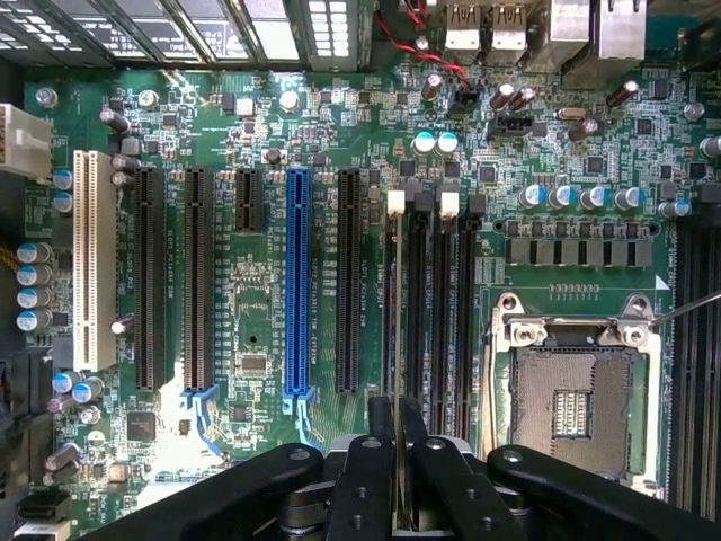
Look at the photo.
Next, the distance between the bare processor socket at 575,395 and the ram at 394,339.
8.1 cm
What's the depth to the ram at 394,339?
18.6 cm
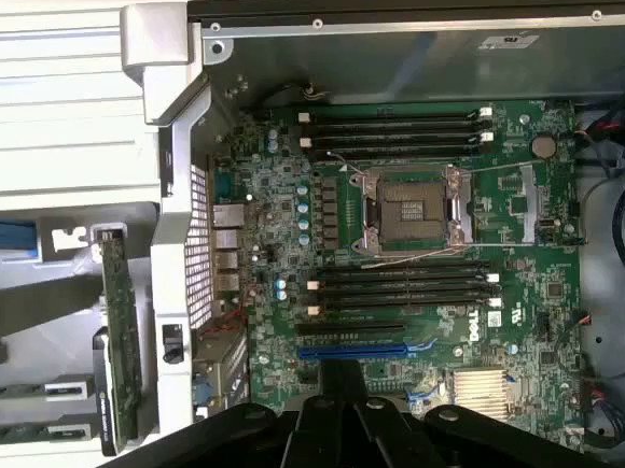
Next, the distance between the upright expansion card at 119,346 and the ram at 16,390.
14.0 cm
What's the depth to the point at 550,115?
35.9 cm
